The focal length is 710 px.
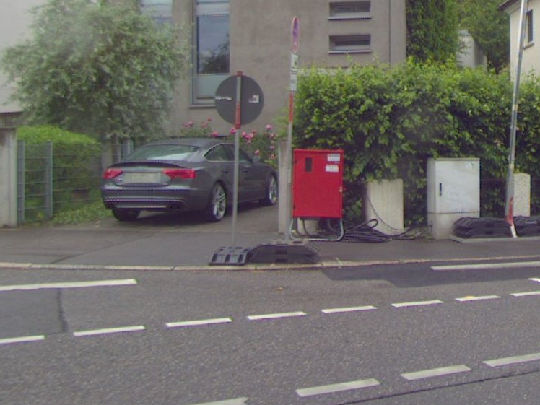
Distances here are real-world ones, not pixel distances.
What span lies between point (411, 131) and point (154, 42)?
6715 mm

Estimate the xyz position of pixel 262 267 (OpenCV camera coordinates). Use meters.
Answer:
(-0.06, 0.71, 8.45)

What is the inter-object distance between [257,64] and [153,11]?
10.9 feet

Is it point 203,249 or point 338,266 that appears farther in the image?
point 203,249

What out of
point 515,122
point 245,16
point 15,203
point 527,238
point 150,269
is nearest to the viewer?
point 150,269

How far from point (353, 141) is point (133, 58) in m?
5.81

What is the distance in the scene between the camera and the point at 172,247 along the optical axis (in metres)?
9.65

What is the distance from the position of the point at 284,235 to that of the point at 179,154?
98.6 inches

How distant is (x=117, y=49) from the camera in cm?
1551

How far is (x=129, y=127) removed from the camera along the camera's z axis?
1654 centimetres

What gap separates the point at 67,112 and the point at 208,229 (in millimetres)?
6015

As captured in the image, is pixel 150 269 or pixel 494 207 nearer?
pixel 150 269

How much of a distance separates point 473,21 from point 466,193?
1171 inches

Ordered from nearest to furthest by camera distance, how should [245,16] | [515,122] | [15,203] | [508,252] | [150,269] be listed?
1. [150,269]
2. [508,252]
3. [515,122]
4. [15,203]
5. [245,16]

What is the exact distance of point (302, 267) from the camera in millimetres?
8565

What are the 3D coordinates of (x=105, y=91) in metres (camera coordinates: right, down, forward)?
(-3.29, -2.23, 15.65)

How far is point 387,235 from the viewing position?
428 inches

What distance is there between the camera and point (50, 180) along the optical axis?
1362 centimetres

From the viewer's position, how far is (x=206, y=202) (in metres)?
12.6

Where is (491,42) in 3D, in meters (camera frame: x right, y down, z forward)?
(12.17, -8.56, 37.67)

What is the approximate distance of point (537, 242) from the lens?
9.79 meters

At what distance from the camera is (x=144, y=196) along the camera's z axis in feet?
39.8

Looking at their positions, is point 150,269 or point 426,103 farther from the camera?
point 426,103
